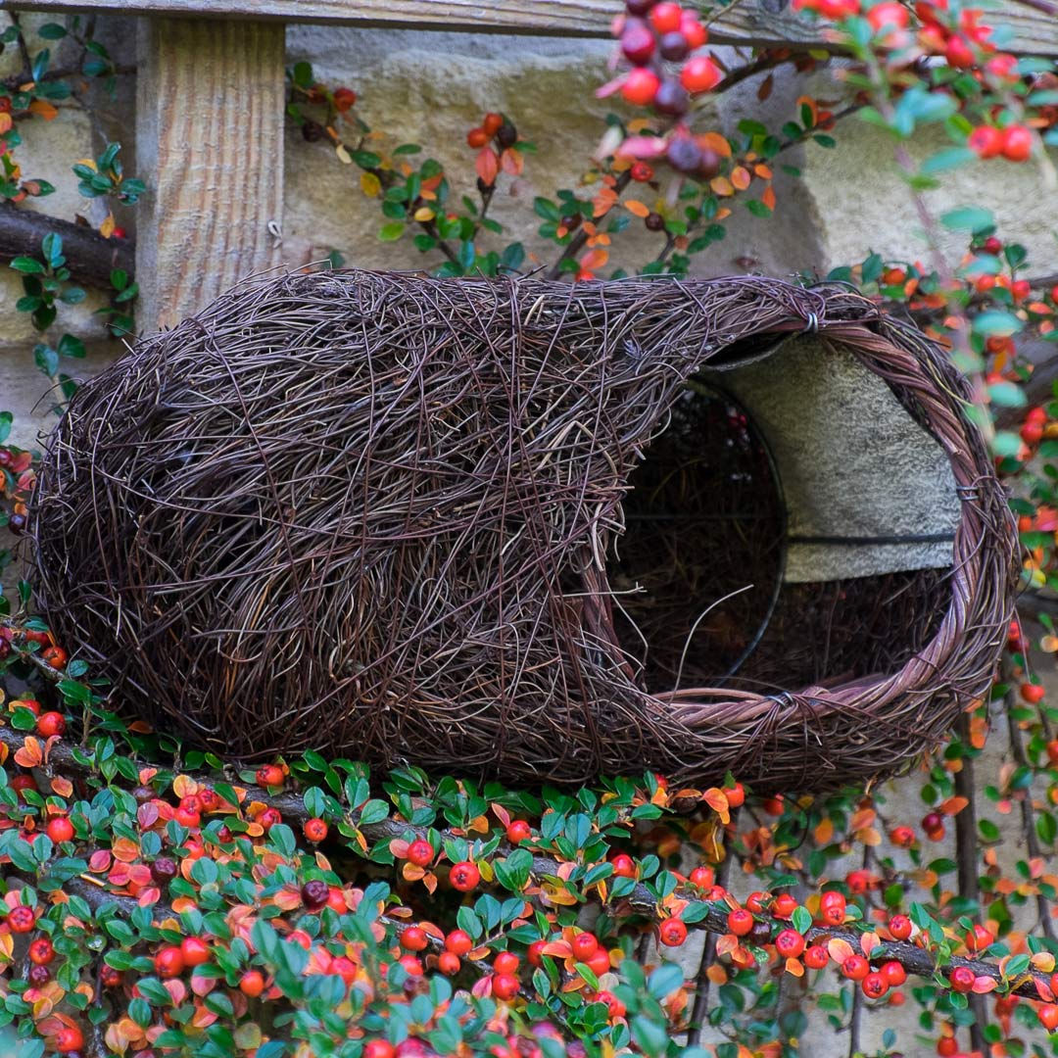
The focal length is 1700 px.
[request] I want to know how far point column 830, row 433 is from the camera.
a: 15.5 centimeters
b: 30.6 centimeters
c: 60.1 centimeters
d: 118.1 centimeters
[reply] c
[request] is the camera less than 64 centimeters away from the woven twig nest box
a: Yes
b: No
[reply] a
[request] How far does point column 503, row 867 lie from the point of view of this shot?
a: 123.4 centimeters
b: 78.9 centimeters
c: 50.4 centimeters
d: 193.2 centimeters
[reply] c
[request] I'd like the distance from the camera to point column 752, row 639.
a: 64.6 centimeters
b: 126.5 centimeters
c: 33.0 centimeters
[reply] a
